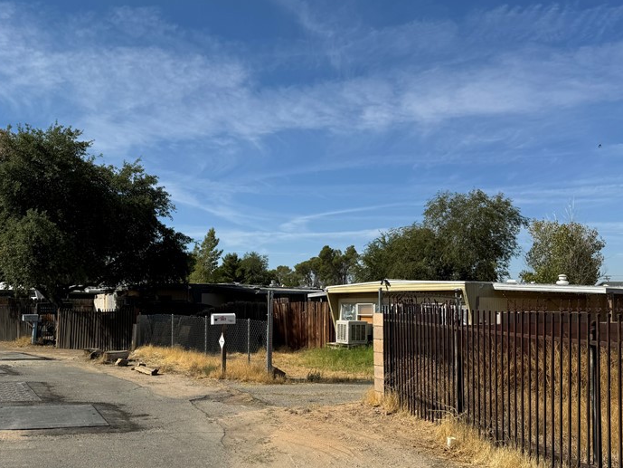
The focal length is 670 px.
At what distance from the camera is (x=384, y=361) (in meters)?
11.5

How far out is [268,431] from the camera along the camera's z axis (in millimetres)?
9803

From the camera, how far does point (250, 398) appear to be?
13.5 meters

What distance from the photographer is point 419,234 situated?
48.8 m

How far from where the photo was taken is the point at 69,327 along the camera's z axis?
1177 inches

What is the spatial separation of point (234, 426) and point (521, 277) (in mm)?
37480

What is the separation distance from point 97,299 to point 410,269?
21.0 m

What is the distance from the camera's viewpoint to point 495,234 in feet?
158

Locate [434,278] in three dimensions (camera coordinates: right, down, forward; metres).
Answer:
(8.59, 3.13, 46.94)

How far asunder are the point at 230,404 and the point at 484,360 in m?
6.14

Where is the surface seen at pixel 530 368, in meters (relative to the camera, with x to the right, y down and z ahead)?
(2.32, 1.43, 7.10)

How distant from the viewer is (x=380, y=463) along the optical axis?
756cm

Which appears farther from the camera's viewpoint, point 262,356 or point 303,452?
point 262,356

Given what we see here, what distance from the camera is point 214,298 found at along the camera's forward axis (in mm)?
39642

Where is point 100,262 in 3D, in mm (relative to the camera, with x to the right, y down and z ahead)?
(-9928, 1376, 31197)

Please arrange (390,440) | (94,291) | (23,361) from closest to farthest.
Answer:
(390,440), (23,361), (94,291)

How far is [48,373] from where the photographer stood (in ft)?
58.1

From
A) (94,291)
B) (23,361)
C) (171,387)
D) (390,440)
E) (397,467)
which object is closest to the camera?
(397,467)

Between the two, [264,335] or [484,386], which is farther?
[264,335]

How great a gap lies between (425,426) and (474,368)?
55.7 inches

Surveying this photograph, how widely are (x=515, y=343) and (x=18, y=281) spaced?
2373 centimetres

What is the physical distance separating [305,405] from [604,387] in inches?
222

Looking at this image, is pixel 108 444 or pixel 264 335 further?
pixel 264 335
